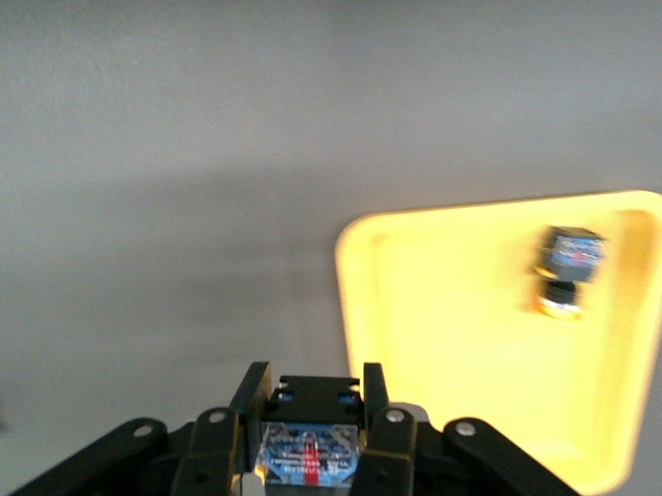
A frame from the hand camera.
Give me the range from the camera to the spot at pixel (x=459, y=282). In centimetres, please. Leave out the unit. 36.3
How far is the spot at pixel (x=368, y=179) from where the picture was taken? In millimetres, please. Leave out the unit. 333
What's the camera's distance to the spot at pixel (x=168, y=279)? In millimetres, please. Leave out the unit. 382
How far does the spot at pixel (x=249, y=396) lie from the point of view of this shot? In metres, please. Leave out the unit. 0.133
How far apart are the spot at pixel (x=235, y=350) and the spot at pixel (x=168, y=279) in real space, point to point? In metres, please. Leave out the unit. 0.099
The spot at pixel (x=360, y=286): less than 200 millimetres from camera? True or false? False.
